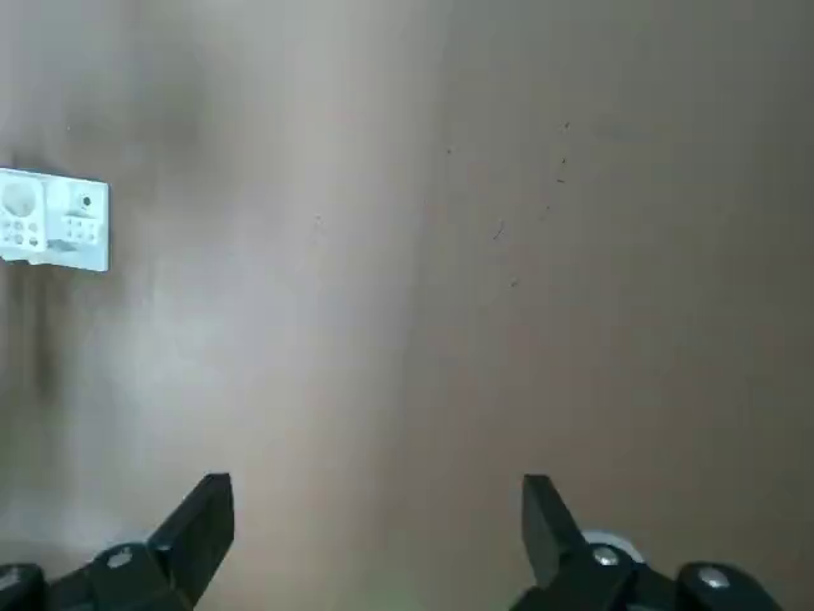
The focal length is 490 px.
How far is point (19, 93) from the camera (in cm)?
52.9
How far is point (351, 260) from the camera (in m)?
0.545
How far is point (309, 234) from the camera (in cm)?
54.2
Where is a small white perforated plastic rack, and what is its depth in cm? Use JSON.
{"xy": [55, 223], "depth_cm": 53.3}
